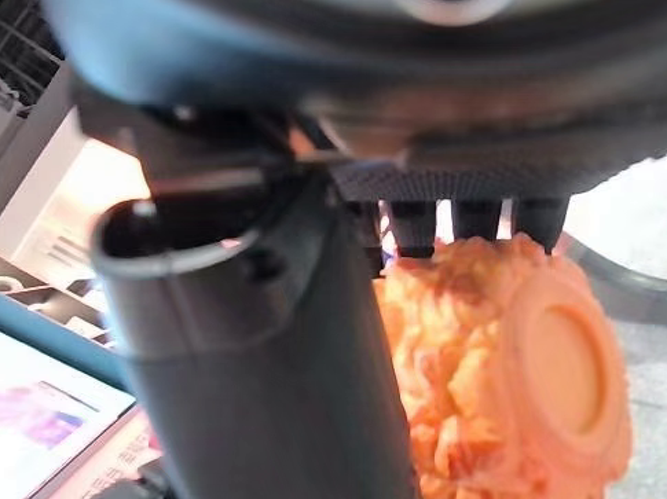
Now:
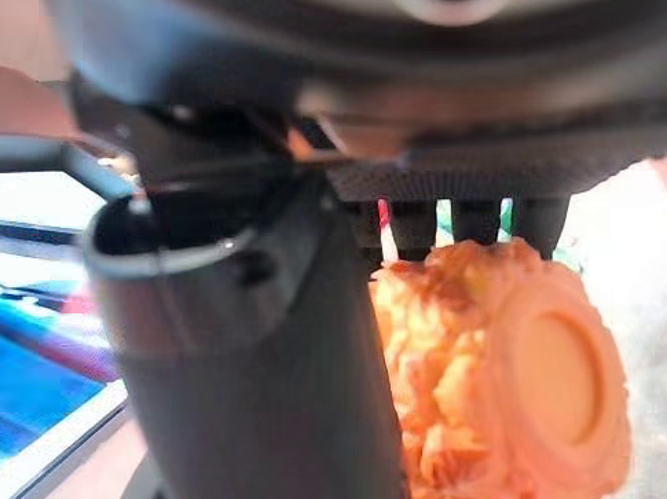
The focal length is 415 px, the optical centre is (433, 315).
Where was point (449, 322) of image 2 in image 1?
moved
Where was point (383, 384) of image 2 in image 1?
on the gripper
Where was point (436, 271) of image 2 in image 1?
moved
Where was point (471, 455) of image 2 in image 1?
moved
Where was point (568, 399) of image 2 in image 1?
moved
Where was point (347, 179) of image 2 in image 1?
on the gripper
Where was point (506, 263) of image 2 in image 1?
moved
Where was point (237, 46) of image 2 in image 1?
on the gripper
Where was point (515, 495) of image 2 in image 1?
moved
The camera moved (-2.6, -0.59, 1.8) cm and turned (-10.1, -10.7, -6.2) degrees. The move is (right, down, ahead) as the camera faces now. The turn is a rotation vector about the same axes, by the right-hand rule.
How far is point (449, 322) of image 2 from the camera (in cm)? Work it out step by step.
In image 1: it moved, so can't triangulate
Depth ≈ 9.3 cm
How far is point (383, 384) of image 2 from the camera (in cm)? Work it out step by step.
In image 1: it moves with the camera, so can't triangulate
Depth ≈ 6.7 cm
